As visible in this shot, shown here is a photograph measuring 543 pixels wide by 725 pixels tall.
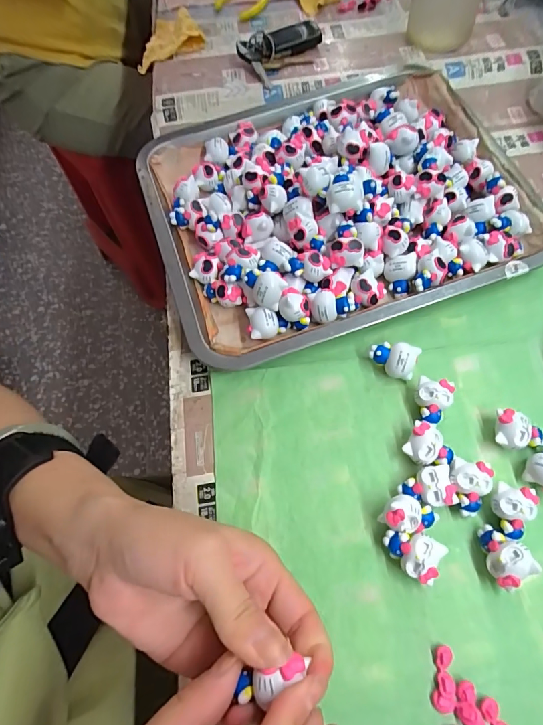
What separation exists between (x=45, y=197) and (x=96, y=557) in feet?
5.991

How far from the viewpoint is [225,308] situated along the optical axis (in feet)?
1.090

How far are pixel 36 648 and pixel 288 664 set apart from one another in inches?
8.05

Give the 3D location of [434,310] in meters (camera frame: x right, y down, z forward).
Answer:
(0.133, -0.041, 0.315)

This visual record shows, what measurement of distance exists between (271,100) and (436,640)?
48.1 cm

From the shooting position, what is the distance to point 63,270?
4.780 ft

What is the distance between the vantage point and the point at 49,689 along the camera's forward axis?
26.0 cm

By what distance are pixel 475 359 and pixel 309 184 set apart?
0.183 m

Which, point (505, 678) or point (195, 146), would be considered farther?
point (195, 146)

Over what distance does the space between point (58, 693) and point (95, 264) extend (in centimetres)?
137.1

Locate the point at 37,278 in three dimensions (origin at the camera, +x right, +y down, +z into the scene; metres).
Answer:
(-0.790, -0.282, 1.465)

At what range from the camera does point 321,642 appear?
0.173 m

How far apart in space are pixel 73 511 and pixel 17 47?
2.810ft

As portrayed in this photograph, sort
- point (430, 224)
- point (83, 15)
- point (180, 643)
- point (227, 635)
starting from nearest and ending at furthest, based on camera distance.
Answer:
point (227, 635) → point (180, 643) → point (430, 224) → point (83, 15)

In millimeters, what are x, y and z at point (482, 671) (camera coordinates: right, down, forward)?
(120, 175, 209)

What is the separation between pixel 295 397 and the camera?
29.4cm

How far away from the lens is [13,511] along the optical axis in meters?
0.223

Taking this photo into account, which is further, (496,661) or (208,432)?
(208,432)

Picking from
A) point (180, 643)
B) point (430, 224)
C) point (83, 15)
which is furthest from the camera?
point (83, 15)

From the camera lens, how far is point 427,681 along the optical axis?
0.209 metres

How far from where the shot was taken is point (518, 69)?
1.351 ft

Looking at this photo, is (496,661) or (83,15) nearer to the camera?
(496,661)

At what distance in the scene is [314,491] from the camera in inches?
10.27
